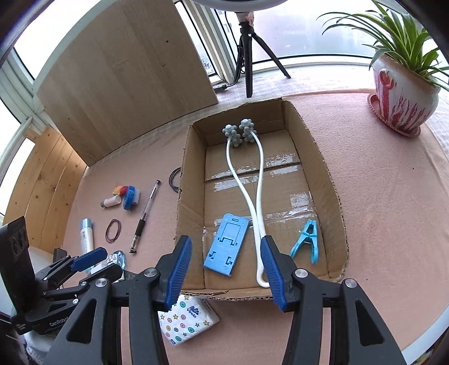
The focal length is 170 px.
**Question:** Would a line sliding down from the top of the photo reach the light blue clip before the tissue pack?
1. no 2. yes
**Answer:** 2. yes

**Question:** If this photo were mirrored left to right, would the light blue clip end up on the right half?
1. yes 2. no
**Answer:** 2. no

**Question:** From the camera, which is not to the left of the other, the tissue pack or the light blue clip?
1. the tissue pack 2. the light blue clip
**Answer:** 2. the light blue clip

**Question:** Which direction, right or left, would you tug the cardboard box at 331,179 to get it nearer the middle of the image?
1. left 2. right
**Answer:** 1. left

